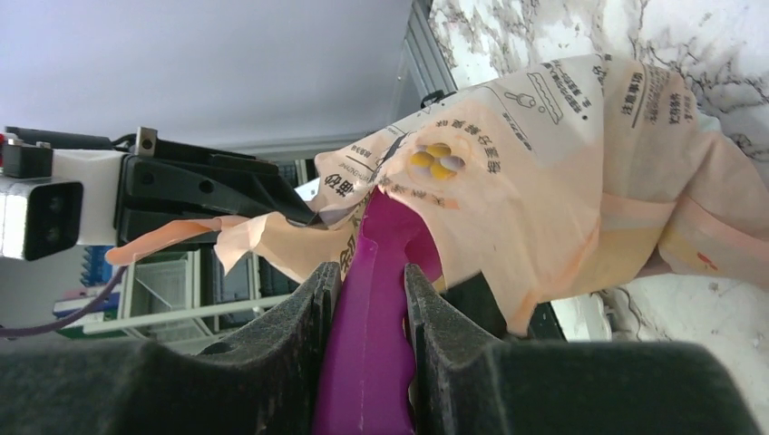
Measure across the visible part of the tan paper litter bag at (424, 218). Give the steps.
Real size: about 24.3 cm
Endpoints: (220, 257), (745, 157)
Size in pixels = sqrt((745 - 220)^2 + (257 - 157)^2) = 534 px
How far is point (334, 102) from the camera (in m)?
0.73
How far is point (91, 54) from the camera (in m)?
0.55
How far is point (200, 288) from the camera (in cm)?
202.9
